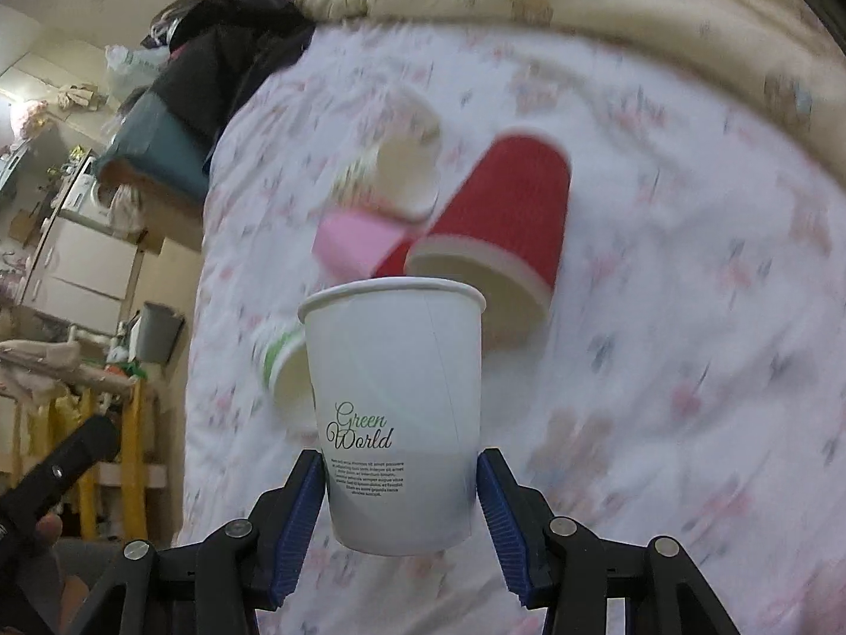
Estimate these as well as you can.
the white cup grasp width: 52 mm.
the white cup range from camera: 100 mm.
